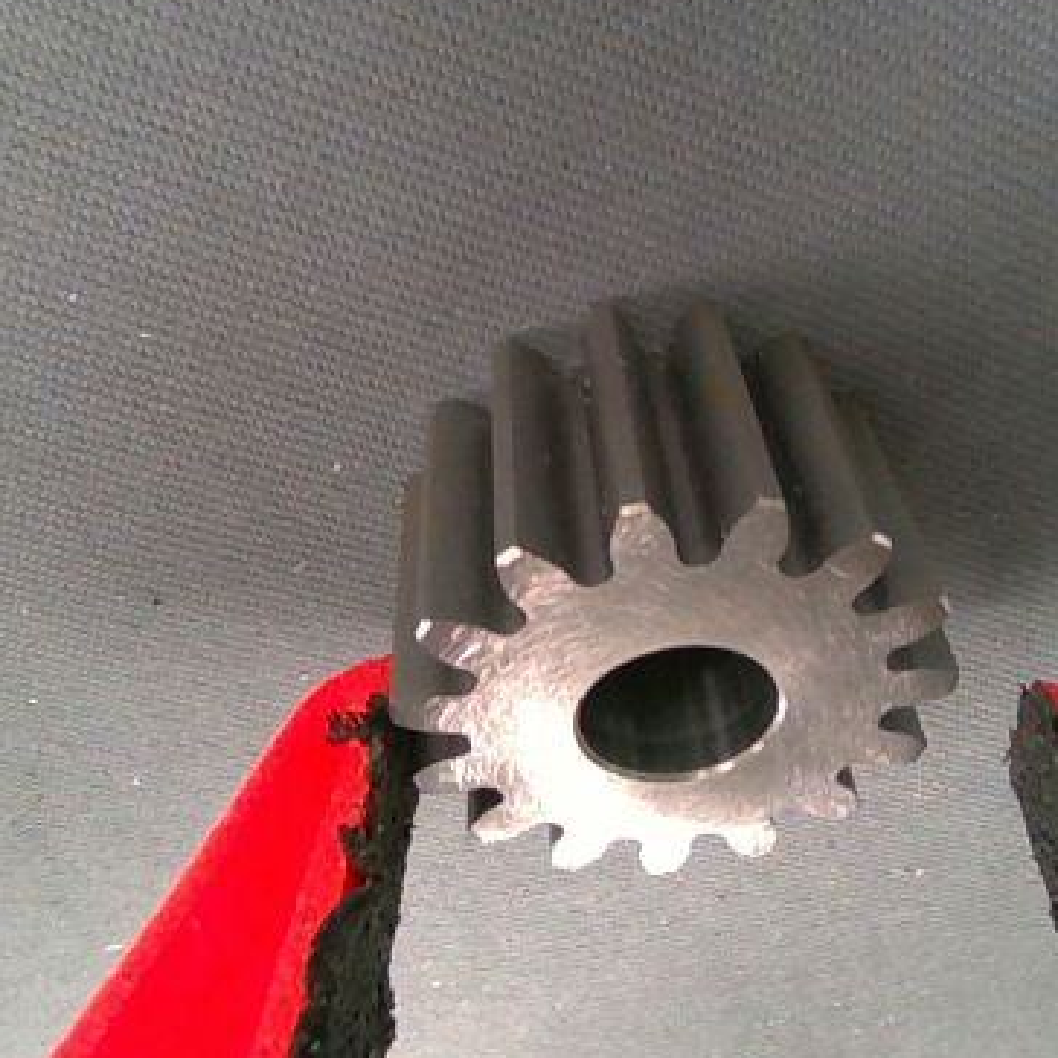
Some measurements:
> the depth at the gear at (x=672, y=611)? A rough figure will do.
Around 8 centimeters.
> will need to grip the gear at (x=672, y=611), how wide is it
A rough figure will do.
Around 4 centimeters.
